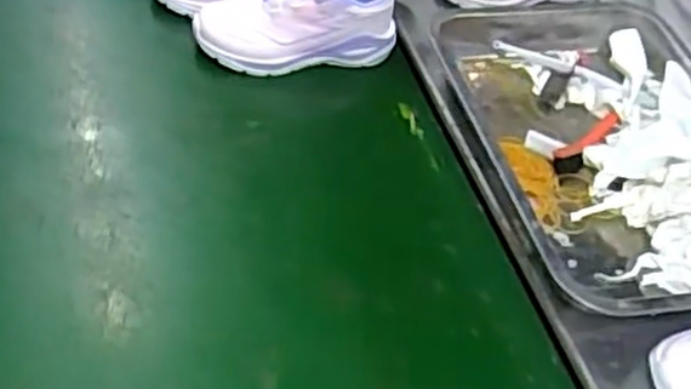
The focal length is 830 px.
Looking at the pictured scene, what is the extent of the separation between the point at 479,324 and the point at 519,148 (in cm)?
19.1

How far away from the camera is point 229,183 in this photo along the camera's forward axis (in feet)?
2.505

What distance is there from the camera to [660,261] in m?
0.742

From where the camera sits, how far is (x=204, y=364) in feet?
2.095

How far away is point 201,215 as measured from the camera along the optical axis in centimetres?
73.1

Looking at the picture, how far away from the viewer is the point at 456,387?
0.666m

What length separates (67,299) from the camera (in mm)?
654

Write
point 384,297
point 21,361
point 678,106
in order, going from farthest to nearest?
point 678,106 → point 384,297 → point 21,361

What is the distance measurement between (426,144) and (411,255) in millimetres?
143

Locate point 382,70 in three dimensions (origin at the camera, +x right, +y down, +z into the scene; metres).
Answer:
(0.039, -0.136, 0.912)

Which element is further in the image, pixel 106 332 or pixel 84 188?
pixel 84 188

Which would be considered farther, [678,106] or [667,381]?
[678,106]

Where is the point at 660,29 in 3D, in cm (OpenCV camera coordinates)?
(31.3, -16.8, 88.0)

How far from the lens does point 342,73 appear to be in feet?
2.961

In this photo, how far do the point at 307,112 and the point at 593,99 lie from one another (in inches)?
11.12

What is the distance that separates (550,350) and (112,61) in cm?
52.0

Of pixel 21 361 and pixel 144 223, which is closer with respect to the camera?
pixel 21 361

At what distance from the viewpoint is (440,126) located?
83.4 centimetres

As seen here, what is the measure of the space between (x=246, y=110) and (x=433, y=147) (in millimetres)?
189

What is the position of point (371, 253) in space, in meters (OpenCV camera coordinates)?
(0.021, 0.051, 0.737)

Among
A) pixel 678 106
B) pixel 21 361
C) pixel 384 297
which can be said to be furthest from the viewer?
pixel 678 106

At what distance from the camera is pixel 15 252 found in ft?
2.204

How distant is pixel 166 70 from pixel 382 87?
0.770 feet
